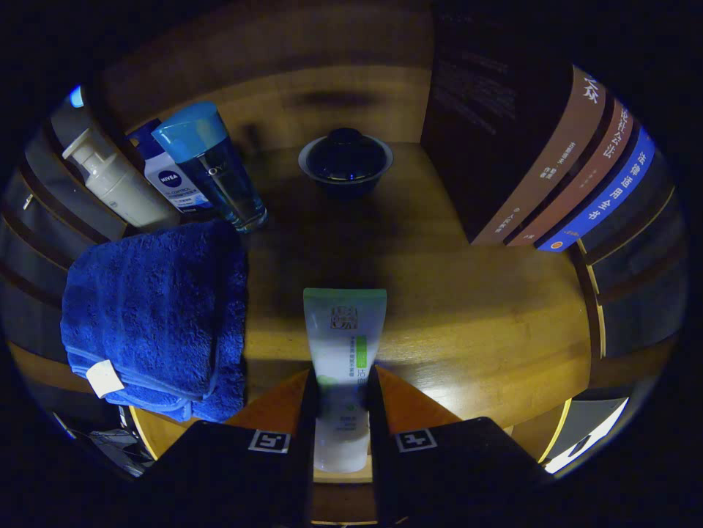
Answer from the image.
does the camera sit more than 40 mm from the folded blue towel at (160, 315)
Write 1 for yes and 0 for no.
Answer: 1
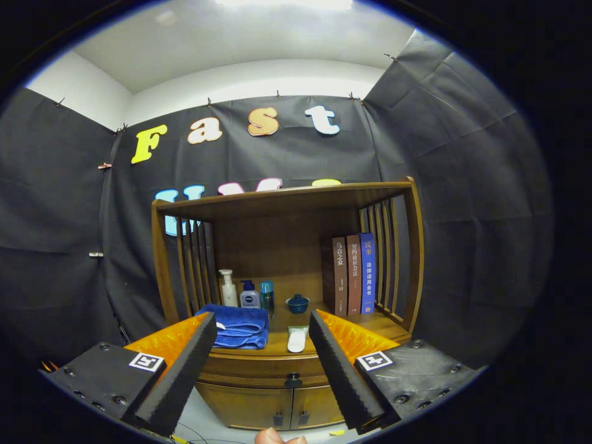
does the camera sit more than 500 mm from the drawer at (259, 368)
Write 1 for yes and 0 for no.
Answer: 0
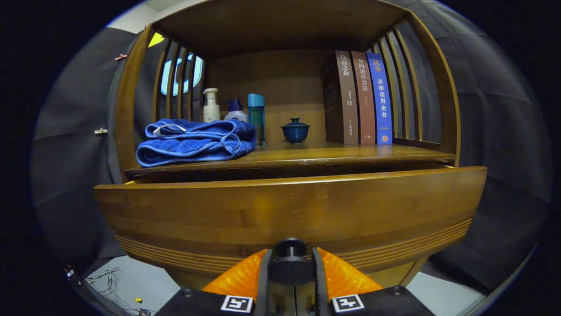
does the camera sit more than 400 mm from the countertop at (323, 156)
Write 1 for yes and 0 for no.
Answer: 0
